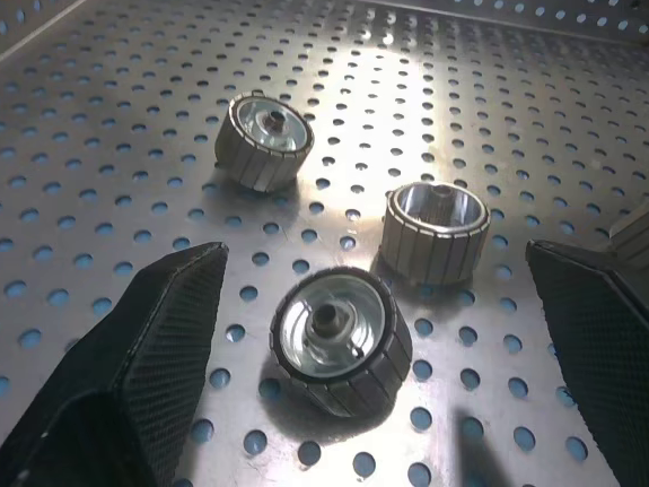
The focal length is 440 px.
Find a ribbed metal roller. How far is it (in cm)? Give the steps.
Position in the image: (340, 331)
Opposite edges: (293, 288), (397, 391)
Apparent size = sqrt((397 - 293)^2 + (391 - 288)^2) = 146 px
Real size ≈ 3.9 cm
Distance = focal length * real size / apparent size = 440 * 3.9 / 146 = 11.8 cm
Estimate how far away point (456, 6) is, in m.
0.315
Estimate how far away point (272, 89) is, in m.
0.233
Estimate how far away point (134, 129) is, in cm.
20.4
